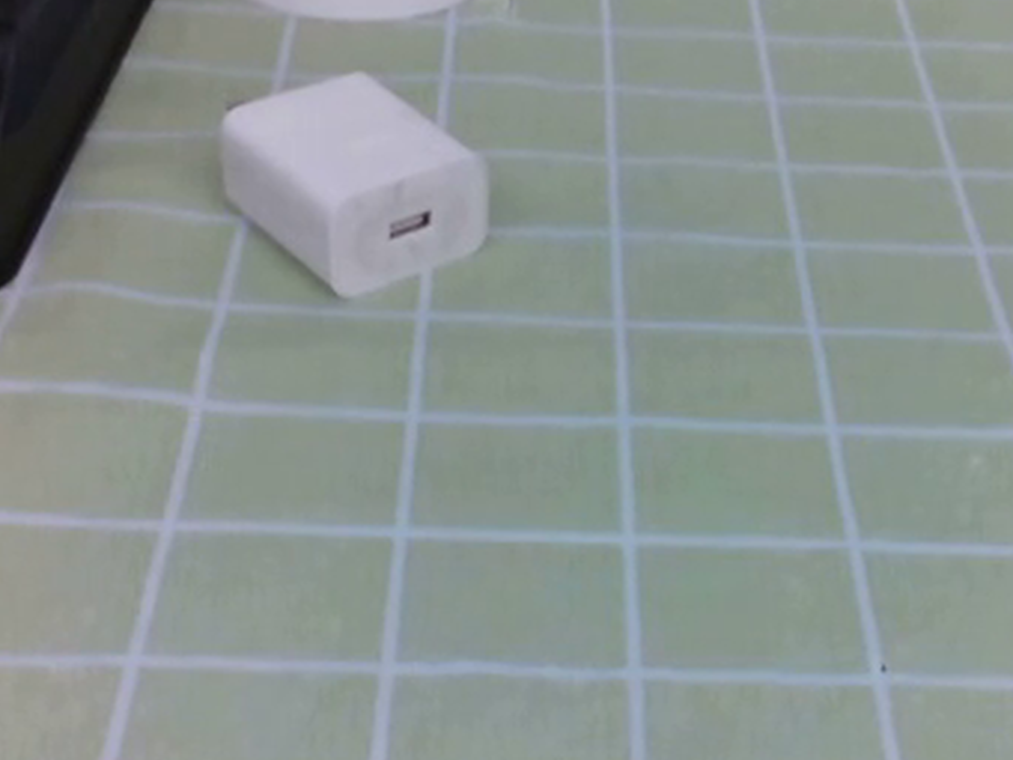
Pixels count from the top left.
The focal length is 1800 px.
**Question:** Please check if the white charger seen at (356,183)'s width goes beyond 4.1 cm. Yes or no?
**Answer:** Yes.

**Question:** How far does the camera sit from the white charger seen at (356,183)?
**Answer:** 44.2 cm.

